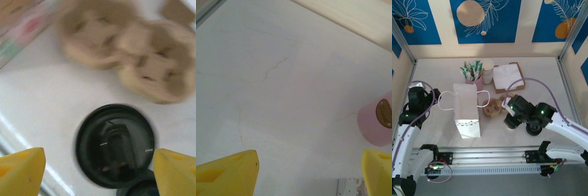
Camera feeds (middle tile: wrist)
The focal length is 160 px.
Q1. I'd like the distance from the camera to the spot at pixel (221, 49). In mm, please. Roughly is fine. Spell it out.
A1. three hundred sixty-three millimetres

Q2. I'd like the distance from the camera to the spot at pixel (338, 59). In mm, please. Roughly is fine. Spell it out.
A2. four hundred forty-five millimetres

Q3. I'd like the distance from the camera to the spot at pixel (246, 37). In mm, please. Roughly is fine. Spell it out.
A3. three hundred ninety-five millimetres

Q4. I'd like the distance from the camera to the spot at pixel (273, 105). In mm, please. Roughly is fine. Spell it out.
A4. three hundred thirty-five millimetres

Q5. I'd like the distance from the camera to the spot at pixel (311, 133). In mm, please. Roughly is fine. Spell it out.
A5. three hundred twenty-nine millimetres

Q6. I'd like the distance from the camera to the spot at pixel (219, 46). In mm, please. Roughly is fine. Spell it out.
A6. three hundred sixty-six millimetres

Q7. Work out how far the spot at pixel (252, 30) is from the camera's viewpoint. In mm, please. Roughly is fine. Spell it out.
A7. four hundred ten millimetres

